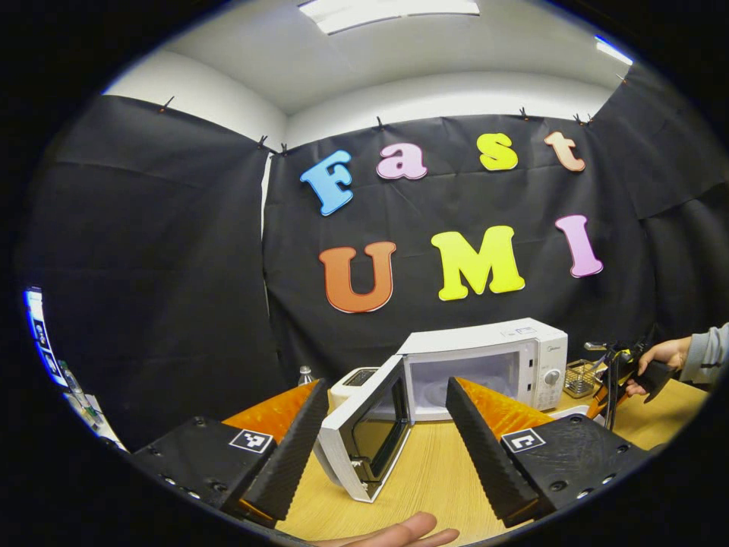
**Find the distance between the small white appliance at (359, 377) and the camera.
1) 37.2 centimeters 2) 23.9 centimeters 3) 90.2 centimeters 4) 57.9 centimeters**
4

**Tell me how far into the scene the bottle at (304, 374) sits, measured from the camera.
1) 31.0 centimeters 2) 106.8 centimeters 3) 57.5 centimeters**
3

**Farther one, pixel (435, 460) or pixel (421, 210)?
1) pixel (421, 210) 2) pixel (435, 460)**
1

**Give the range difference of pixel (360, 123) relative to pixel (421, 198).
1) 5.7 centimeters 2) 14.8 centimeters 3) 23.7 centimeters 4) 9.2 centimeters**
3

